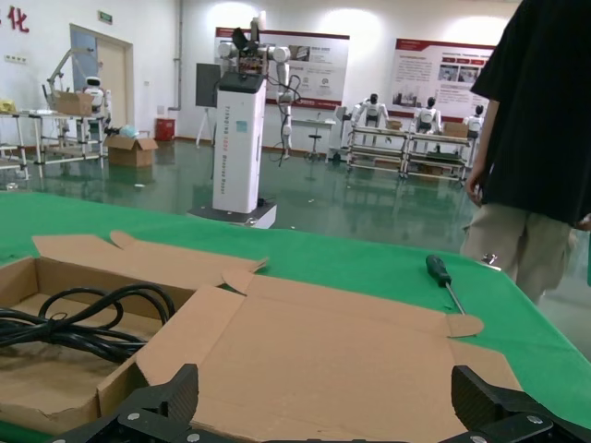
What's the distance to the spot at pixel 412,399 from the camera position? -> I'd estimate 12.1 in.
Work out how far the spot at pixel 85,314 is from the camera's viewpoint. -> 14.3 in.
How far is the spot at pixel 416,308 from where the picture was taken? -> Somewhere near 17.5 in.
What's the z-distance of the spot at pixel 439,83 from the camera? -> It's roughly 244.2 in from the lens.
How much extra depth does the spot at pixel 97,13 have over the spot at pixel 18,369? -> Looks like 196.7 in.
